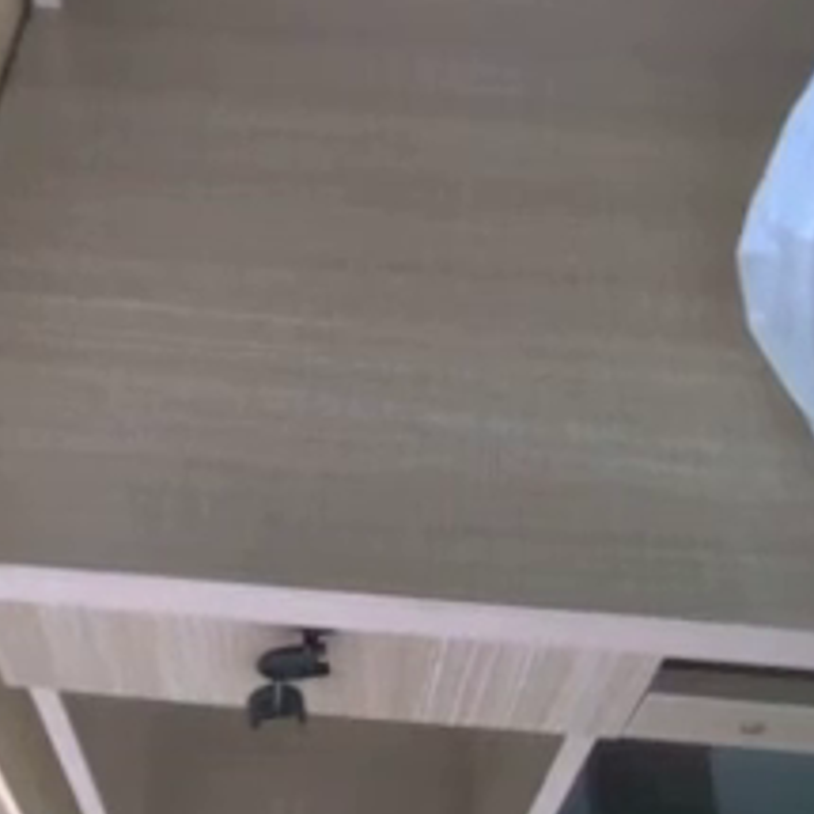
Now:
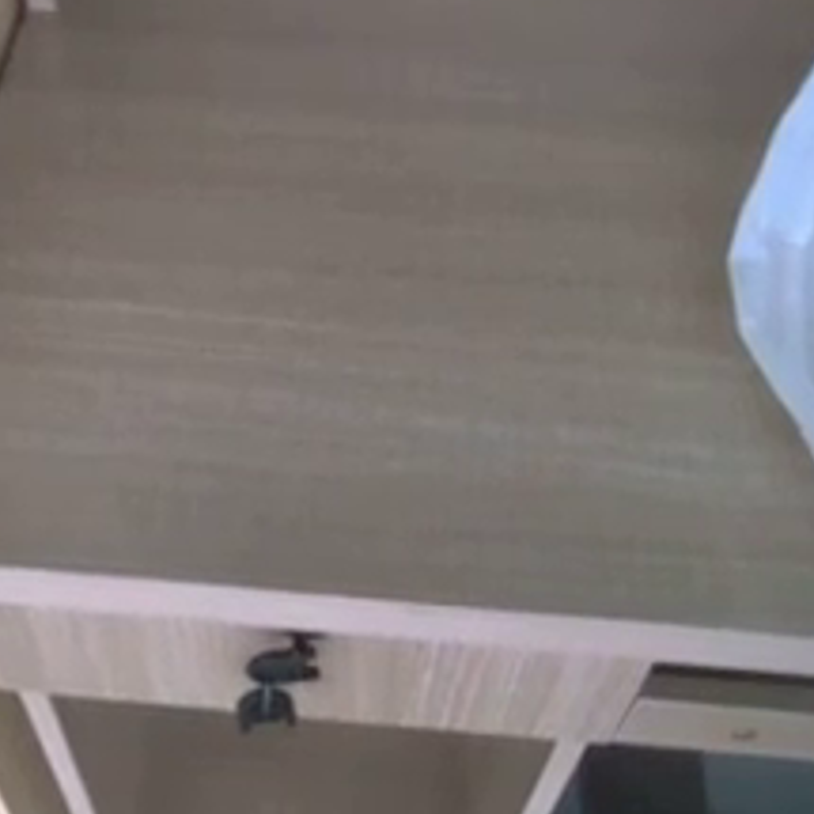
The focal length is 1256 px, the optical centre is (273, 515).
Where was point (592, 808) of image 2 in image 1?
[601, 801]
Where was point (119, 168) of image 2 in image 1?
[126, 165]
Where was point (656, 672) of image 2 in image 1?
[666, 666]
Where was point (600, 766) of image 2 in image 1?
[609, 760]
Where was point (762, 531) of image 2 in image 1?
[773, 526]
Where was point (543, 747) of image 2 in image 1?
[552, 742]
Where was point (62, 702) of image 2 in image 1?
[72, 698]
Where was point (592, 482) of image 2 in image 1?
[602, 478]
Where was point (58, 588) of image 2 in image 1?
[69, 586]
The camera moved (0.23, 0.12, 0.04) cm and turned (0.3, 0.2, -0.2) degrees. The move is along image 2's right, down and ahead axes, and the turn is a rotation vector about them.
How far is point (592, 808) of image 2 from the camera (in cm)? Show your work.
Same point in image 1: (601, 801)
Lens distortion: small
With the camera's turn undone = (601, 801) rotated by (-0.3, -0.2, 0.2) degrees = (596, 809)
Shift in x = 596 − 592 = 4 px, too small to triangulate
Depth by eye ≈ 114.8 cm
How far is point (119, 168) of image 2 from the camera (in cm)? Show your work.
Same point in image 1: (126, 165)
Lens distortion: small
With the camera's turn undone = (126, 165) rotated by (-0.3, -0.2, 0.2) degrees = (123, 171)
Shift in x = 123 − 119 = 4 px, too small to triangulate
Depth by eye ≈ 56.8 cm
